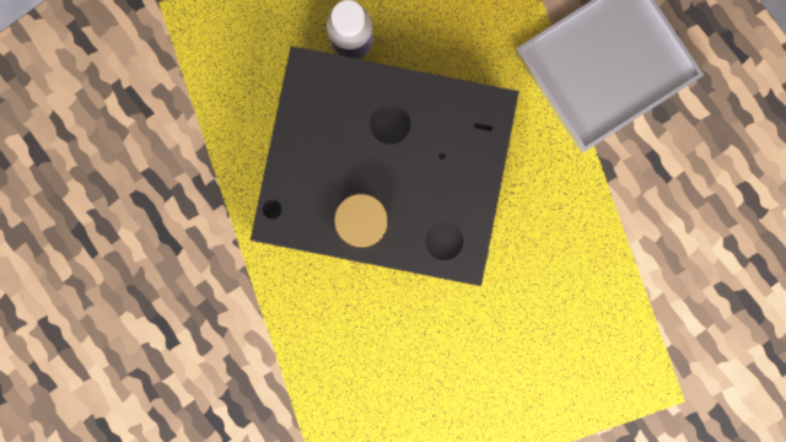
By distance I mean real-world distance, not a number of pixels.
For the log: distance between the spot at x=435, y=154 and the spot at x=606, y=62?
About 21.6 centimeters
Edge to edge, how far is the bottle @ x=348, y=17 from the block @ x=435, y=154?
About 1.2 centimeters
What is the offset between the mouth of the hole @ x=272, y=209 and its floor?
About 3.4 centimeters
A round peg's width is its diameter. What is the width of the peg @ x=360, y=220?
About 4.7 centimeters
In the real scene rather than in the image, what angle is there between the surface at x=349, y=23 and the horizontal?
About 1°
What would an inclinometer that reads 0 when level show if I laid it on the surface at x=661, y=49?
About 0°
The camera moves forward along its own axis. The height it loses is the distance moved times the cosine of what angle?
About 3°
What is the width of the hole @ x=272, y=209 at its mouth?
About 1.8 centimeters
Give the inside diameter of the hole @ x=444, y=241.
About 3.5 centimeters
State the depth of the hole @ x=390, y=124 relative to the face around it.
About 1.8 centimeters
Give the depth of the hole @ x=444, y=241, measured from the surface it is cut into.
About 0.9 centimeters
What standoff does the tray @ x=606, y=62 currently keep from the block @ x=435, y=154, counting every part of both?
About 3.5 centimeters
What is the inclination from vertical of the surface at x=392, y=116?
About 89°
